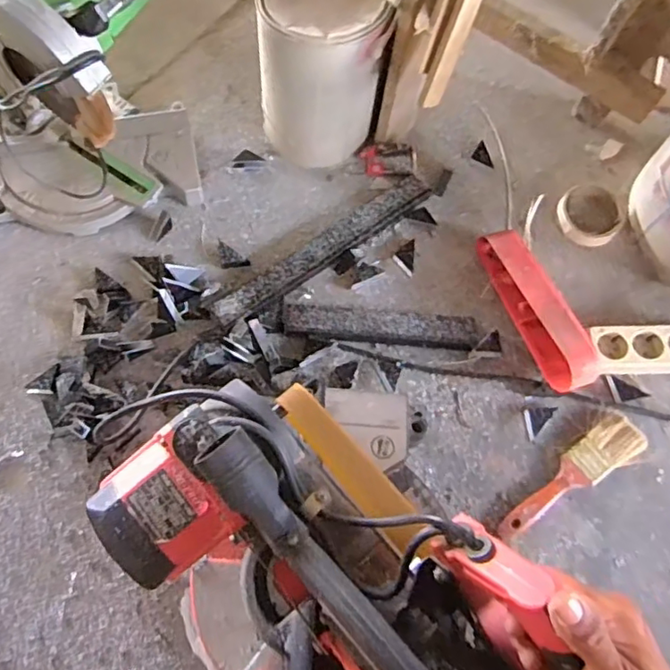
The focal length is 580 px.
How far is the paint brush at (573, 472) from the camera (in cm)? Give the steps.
Edge pixels: (510, 542), (631, 422)
True size parallel to the image plane ≈ 21.3 cm
Size in pixels = √((631 − 510)² + (542 − 422)²) = 170 px
Depth = focal length × true size / size in pixels = 580 × 21.3 / 170 = 72.7 cm
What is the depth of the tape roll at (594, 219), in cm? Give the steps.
Edge pixels: (556, 217), (624, 217)
True size parallel to the image plane ≈ 10.1 cm
Size in pixels = 624 − 556 = 68 px
Depth = focal length × true size / size in pixels = 580 × 10.1 / 68 = 86.1 cm
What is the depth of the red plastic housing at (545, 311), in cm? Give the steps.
Edge pixels: (497, 232), (583, 386)
True size parallel to the image plane ≈ 23.8 cm
Size in pixels = √((583 − 497)² + (386 − 232)²) = 176 px
Depth = focal length × true size / size in pixels = 580 × 23.8 / 176 = 78.4 cm
